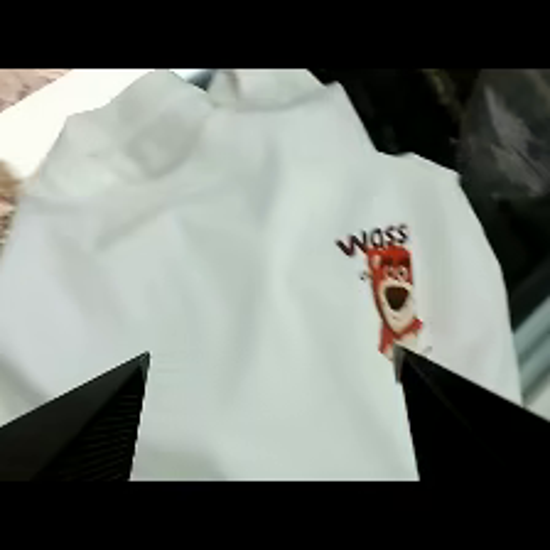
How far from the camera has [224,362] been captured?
1.222ft

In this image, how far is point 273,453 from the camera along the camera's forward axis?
369mm

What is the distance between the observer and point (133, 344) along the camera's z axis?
35.8 cm

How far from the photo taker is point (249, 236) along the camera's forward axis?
395 mm

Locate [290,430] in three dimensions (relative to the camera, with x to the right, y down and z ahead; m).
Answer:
(0.022, 0.094, 0.376)

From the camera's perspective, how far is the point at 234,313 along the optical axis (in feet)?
1.250

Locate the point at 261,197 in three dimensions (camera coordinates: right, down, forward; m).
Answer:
(0.003, -0.059, 0.404)

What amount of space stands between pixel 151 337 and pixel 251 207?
0.112 metres

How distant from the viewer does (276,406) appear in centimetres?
37.6

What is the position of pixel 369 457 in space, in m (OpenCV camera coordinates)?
(0.074, 0.115, 0.388)

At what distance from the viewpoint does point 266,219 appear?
400mm

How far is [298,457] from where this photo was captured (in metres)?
0.374

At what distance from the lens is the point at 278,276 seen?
0.394 m

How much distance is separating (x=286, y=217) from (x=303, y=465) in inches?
6.46
